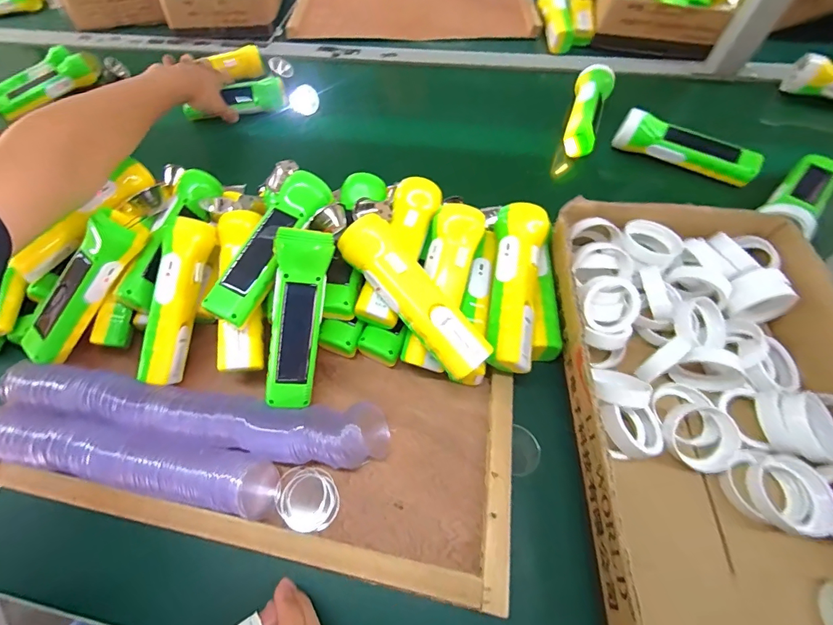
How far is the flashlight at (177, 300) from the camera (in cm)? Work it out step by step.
Edges: (196, 220), (154, 385)
Real size ~ 16.9 cm
Apparent size = sqrt((196 - 154)**2 + (385 - 220)**2) = 170 px
Focal length ~ 410 px
Distance = focal length * real size / apparent size = 410 * 16.9 / 170 = 40.8 cm
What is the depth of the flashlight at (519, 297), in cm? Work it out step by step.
Edges: (525, 202), (502, 371)
Real size ~ 16.7 cm
Apparent size = sqrt((525 - 502)**2 + (371 - 202)**2) = 171 px
Distance = focal length * real size / apparent size = 410 * 16.7 / 171 = 40.0 cm
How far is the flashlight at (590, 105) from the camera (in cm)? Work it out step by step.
Edges: (601, 64), (569, 158)
Real size ~ 14.7 cm
Apparent size = sqrt((601 - 569)**2 + (158 - 64)**2) = 99 px
Distance = focal length * real size / apparent size = 410 * 14.7 / 99 = 60.9 cm
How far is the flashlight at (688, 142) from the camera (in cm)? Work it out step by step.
Edges: (618, 127), (759, 173)
Real size ~ 19.9 cm
Apparent size = sqrt((759 - 618)**2 + (173 - 127)**2) = 148 px
Distance = focal length * real size / apparent size = 410 * 19.9 / 148 = 55.1 cm
